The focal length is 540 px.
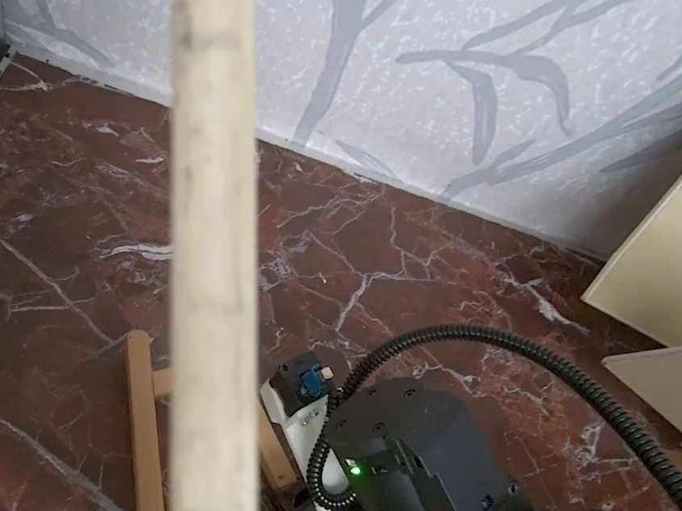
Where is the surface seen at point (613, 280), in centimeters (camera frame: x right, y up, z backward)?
(27.1, -2.8, -65.0)

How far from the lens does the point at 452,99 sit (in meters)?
0.656

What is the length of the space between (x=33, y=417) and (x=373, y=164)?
1.613 feet

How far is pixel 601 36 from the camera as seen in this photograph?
60.7 cm

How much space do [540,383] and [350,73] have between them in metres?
0.374

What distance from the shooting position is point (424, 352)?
0.592 metres

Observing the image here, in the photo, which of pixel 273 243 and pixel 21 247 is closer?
pixel 21 247

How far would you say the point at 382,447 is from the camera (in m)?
0.260

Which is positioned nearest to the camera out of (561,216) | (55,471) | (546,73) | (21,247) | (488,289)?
(55,471)

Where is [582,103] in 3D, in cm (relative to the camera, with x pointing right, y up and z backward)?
(24.2, 14.8, -66.2)

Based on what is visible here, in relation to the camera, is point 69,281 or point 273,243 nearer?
point 69,281

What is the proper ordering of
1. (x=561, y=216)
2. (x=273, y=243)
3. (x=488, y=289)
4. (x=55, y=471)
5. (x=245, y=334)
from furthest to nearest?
1. (x=561, y=216)
2. (x=488, y=289)
3. (x=273, y=243)
4. (x=55, y=471)
5. (x=245, y=334)

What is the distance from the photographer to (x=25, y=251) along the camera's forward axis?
0.451 metres

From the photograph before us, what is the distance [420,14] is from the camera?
58.5 cm

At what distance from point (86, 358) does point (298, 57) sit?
1.246 feet

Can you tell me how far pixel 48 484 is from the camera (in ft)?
1.205

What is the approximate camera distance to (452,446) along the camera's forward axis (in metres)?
0.258

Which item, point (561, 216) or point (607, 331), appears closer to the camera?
point (607, 331)

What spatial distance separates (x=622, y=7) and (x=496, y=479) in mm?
473

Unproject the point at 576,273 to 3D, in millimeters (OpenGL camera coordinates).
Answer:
(275, -24, -757)

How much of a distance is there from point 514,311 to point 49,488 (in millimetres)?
523

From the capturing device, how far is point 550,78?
640mm

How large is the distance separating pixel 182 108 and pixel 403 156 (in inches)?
26.23
